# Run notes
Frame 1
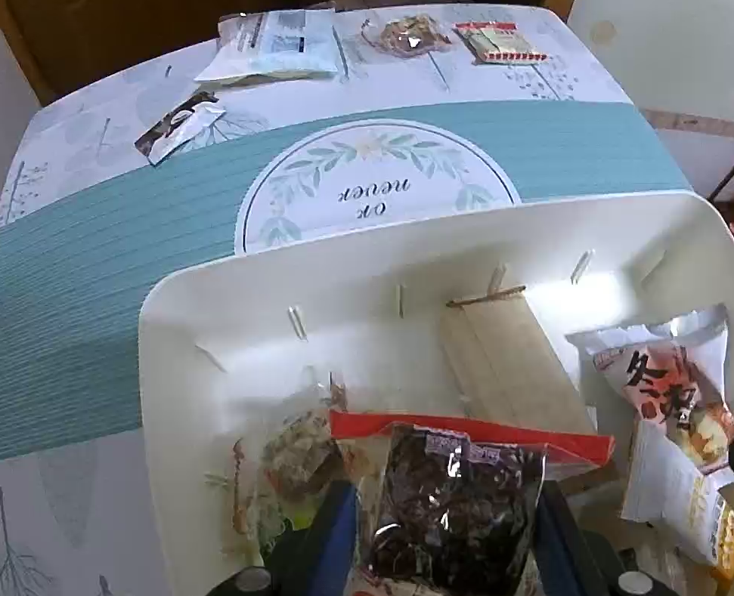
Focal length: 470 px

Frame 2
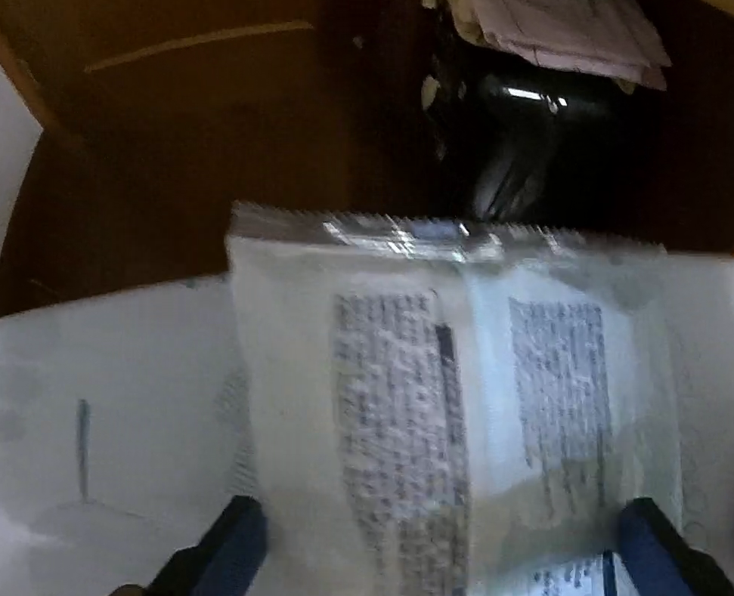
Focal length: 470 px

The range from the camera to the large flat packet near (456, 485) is 8.6 centimeters.
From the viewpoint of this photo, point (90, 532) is 11.1 centimeters away.
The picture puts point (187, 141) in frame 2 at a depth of 99.5 centimeters.
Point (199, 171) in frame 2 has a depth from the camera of 96.4 centimeters.
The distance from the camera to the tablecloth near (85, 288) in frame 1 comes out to 31.3 centimeters.
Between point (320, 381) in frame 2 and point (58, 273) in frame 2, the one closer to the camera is point (320, 381) in frame 2.
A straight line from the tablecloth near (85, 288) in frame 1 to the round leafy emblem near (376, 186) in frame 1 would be 23.4 centimeters long.
